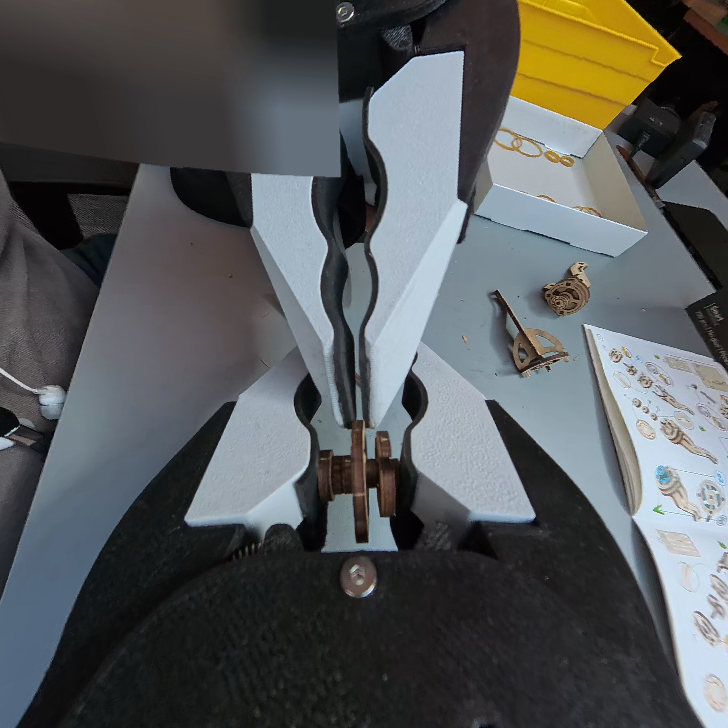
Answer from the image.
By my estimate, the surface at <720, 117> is 1457 millimeters from the camera.
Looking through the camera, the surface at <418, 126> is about 81 millimeters away.
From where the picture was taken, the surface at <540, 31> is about 313 millimeters away.
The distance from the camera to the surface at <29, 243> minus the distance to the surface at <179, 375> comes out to 40 millimeters.
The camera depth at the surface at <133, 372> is 171 millimeters.
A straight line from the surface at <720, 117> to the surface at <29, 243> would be 2546 millimeters long.
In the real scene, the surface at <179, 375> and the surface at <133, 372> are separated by 23 millimeters, point to point.
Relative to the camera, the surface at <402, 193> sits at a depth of 80 millimeters.
